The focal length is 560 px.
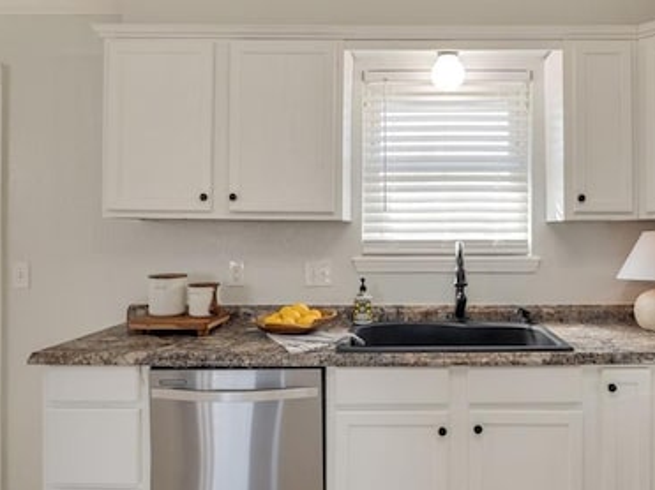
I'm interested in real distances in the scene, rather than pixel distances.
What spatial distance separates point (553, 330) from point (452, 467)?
0.73 meters

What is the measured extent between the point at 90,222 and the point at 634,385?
8.04 ft

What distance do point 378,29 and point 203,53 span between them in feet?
2.38

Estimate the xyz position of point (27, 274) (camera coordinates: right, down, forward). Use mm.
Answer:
(-1421, 133, 2874)

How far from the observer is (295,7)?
2520mm

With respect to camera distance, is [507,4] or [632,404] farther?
[507,4]

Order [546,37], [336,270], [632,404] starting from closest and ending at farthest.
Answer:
[632,404] < [546,37] < [336,270]

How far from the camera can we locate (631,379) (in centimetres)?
185

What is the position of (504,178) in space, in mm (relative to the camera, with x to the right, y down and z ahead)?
(834, -312, 2558)

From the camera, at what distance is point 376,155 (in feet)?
8.60

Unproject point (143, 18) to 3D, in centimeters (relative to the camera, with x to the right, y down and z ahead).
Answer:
(-82, -103, 259)

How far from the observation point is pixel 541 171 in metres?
2.50

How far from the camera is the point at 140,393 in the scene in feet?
6.63

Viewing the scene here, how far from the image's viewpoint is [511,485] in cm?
190

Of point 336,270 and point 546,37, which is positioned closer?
point 546,37

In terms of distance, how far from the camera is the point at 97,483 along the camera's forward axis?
205 cm

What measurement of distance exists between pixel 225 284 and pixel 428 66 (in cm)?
139

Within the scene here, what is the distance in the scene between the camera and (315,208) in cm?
234

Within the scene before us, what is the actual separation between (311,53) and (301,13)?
341 mm

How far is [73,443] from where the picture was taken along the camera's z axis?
2.05 meters

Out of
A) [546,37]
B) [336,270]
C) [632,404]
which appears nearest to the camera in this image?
[632,404]

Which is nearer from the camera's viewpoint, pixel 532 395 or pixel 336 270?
pixel 532 395

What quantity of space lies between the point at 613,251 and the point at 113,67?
230cm
